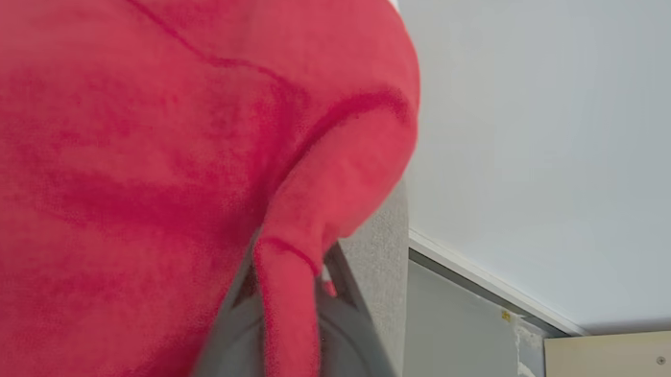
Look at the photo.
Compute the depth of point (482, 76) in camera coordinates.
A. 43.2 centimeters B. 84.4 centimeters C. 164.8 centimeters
A. 43.2 centimeters

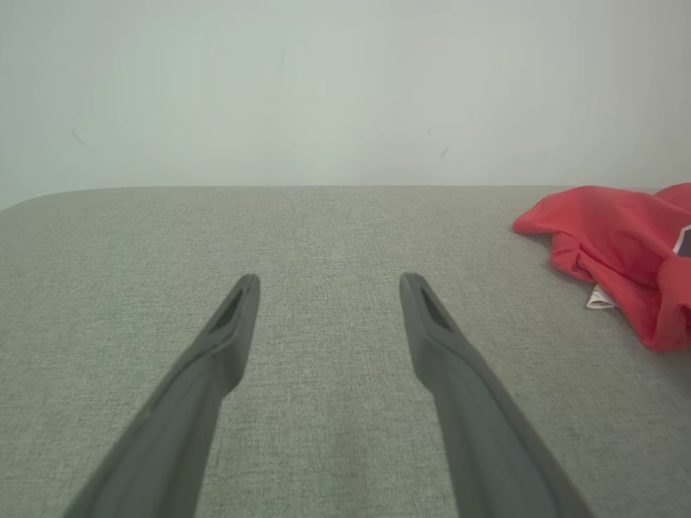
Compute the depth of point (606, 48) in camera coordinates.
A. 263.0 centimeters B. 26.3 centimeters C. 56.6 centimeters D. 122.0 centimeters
C. 56.6 centimeters

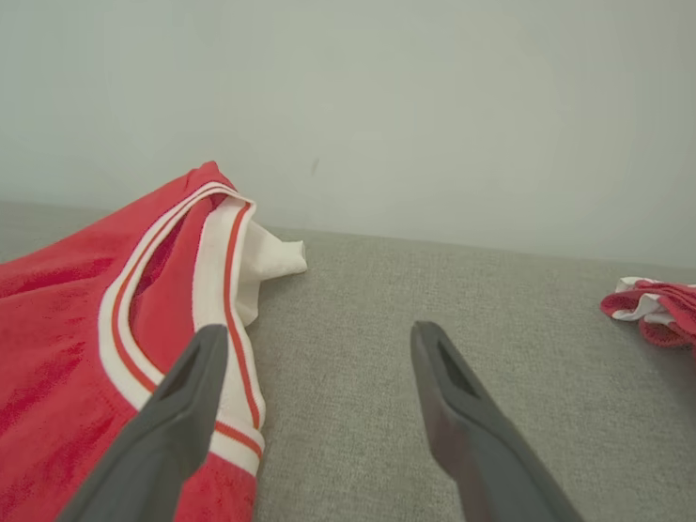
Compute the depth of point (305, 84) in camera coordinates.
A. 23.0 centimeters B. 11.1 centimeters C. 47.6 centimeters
C. 47.6 centimeters

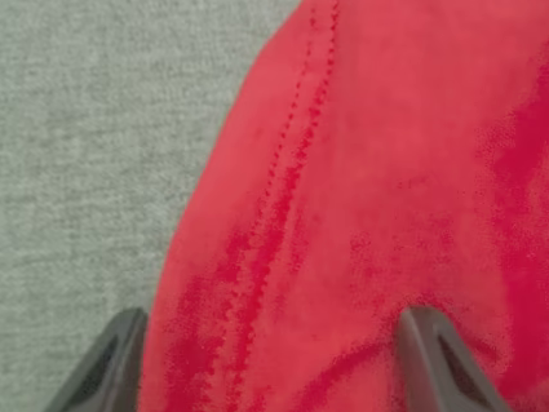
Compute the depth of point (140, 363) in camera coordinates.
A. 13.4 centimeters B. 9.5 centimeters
B. 9.5 centimeters

